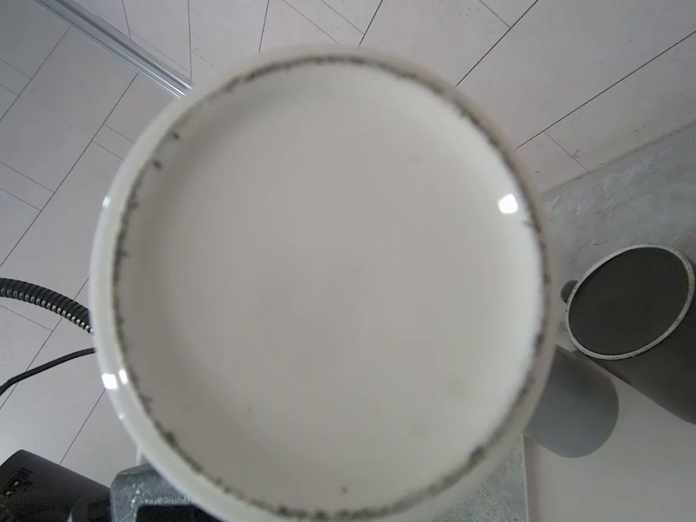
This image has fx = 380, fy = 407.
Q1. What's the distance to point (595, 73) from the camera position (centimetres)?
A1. The camera is 42.4 centimetres from point (595, 73).

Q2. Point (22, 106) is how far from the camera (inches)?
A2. 26.9 inches or so.

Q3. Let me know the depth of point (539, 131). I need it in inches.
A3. The camera is 20.2 inches from point (539, 131).

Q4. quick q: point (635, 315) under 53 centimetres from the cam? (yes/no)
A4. Yes.

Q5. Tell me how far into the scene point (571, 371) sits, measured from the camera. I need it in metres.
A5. It's roughly 0.306 metres from the lens.

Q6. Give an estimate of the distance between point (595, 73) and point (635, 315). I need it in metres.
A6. Around 0.304 metres, point to point.

